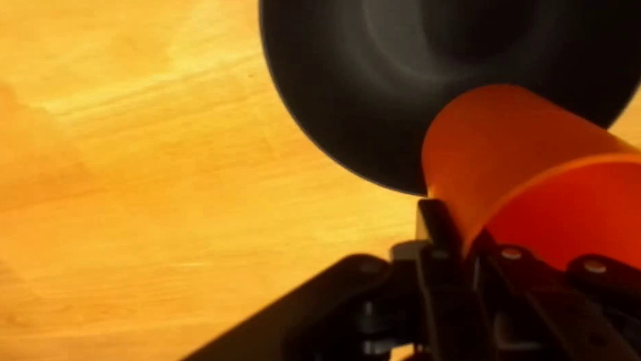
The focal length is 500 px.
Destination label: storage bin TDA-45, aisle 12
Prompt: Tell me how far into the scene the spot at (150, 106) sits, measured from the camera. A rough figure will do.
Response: 36 centimeters

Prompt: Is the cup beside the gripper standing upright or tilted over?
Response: The cup is tilted over.

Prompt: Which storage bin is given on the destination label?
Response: TDA-45

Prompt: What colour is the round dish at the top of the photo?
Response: Black

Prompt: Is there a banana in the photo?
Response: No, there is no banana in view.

